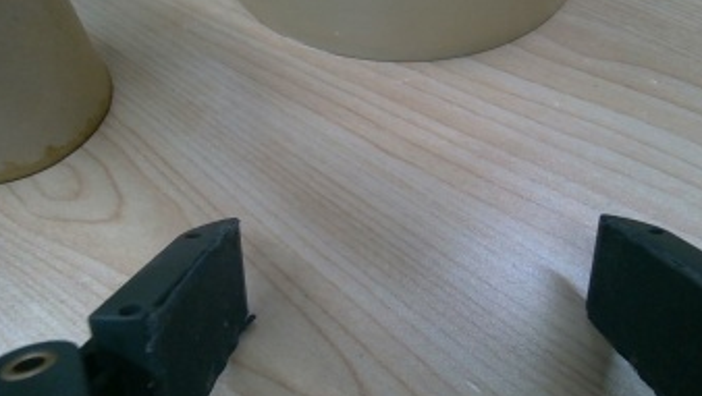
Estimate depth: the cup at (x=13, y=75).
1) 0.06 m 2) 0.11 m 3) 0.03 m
2
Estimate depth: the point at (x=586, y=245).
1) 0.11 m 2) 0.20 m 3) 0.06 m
1
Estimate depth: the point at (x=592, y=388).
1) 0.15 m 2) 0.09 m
2
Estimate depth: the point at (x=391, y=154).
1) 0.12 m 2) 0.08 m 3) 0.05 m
1
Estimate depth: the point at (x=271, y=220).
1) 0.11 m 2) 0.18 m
1
